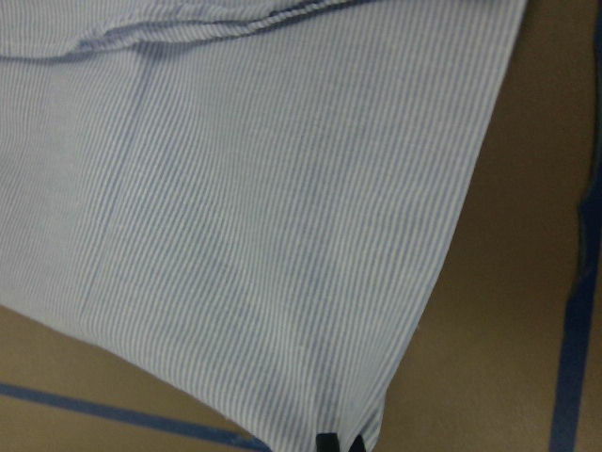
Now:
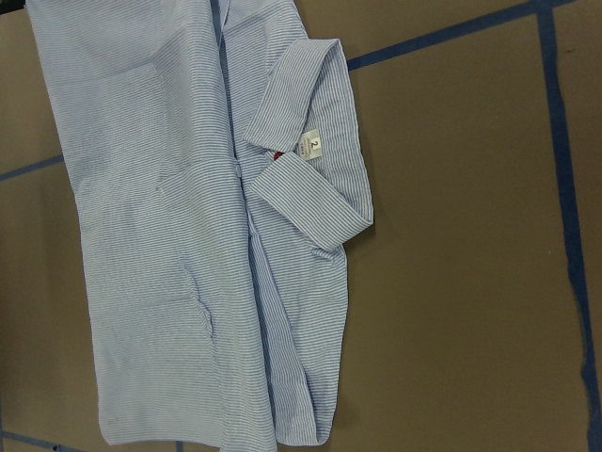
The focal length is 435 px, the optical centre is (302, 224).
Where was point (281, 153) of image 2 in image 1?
out of view
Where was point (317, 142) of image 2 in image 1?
out of view
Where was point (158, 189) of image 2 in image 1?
out of view
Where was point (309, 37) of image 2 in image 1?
out of view
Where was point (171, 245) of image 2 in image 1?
out of view
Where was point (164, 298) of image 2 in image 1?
out of view
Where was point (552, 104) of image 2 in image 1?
out of view
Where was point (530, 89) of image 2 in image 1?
out of view
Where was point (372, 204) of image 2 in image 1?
out of view
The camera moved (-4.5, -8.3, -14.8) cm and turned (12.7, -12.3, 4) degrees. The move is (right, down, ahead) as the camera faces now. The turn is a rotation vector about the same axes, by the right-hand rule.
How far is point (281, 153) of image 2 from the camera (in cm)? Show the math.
Match in image 1: out of view, so can't triangulate
Depth by eye: about 39.7 cm
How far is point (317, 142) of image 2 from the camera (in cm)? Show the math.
Match in image 1: out of view, so can't triangulate
Depth by eye: about 38.1 cm
